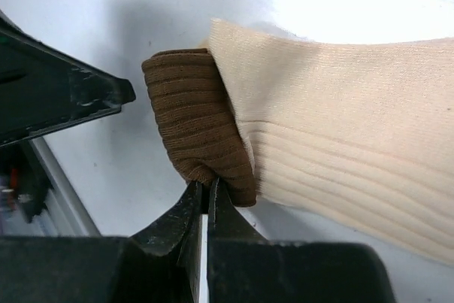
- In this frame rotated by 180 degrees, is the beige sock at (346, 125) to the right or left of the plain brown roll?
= left
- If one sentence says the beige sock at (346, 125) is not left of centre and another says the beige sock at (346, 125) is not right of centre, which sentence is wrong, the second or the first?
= the second
